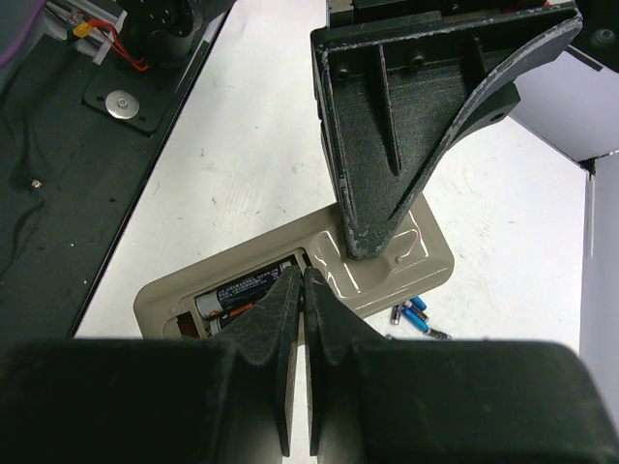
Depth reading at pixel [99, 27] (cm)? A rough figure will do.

36

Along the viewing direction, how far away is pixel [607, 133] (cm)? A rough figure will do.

72

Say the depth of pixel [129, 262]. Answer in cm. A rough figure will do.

35

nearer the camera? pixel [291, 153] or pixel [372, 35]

pixel [372, 35]

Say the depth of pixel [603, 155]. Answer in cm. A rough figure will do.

77

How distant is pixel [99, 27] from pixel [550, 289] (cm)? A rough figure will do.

71

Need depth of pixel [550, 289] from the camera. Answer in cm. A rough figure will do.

62

